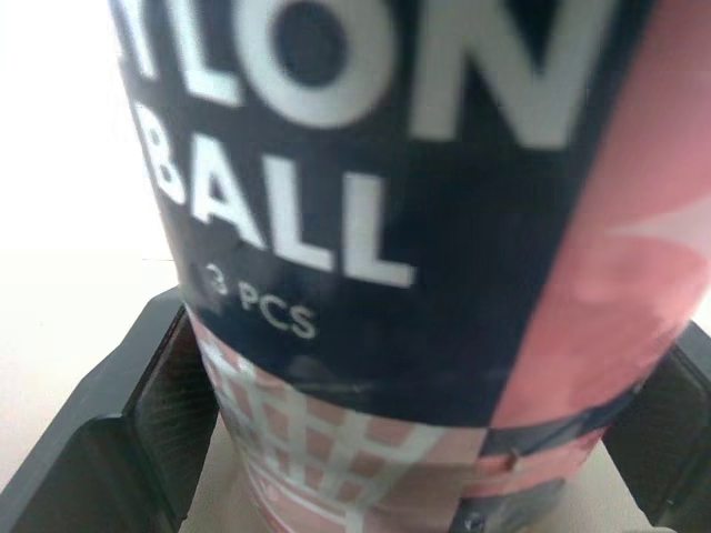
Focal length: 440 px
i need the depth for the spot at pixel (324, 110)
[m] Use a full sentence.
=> The range from the camera to the spot at pixel (324, 110) is 0.038 metres.
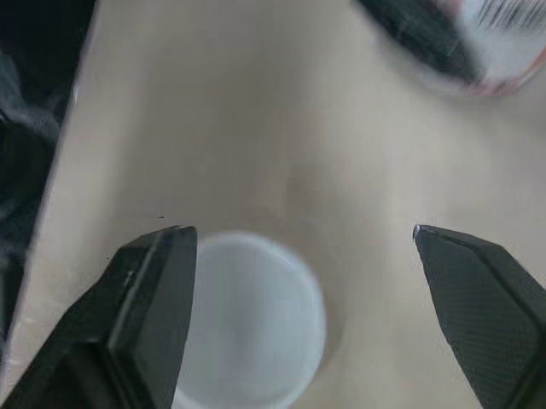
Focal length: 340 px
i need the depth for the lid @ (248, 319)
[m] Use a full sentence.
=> The range from the camera to the lid @ (248, 319) is 0.126 metres.
